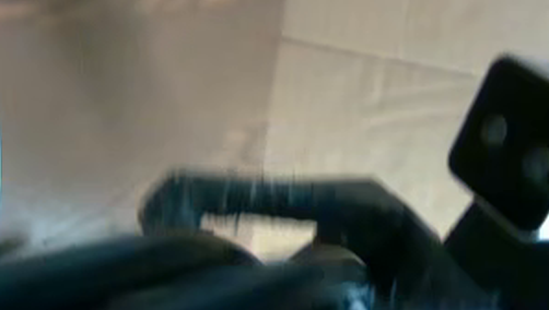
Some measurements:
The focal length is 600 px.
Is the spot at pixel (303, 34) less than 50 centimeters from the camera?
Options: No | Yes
No
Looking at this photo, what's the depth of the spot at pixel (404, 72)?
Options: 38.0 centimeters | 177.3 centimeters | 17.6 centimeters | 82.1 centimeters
82.1 centimeters
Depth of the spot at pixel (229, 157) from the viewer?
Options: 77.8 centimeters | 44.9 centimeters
77.8 centimeters
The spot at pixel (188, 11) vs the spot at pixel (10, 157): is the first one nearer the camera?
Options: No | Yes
No
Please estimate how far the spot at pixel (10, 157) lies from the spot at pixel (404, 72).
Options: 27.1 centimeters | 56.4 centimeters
56.4 centimeters
